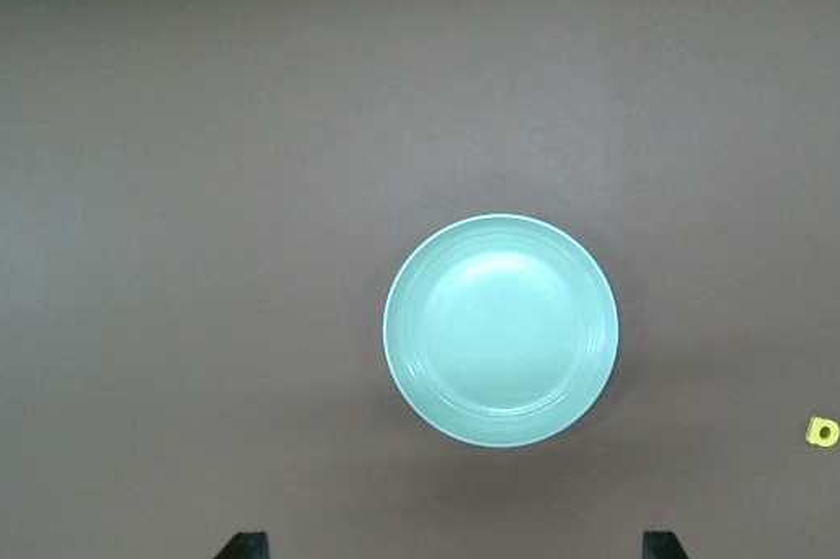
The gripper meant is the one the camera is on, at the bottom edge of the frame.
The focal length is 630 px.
Q1. does the tool need to go right to center on the green plate @ 501,323
(yes/no)
A1. yes

Q2. How far is it, along the gripper's heading, from the fingertips to the green plate @ 501,323, in cm?
A2. 38 cm

Q3. image from the wrist: is it up or down to get on the green plate @ 501,323
A3. up

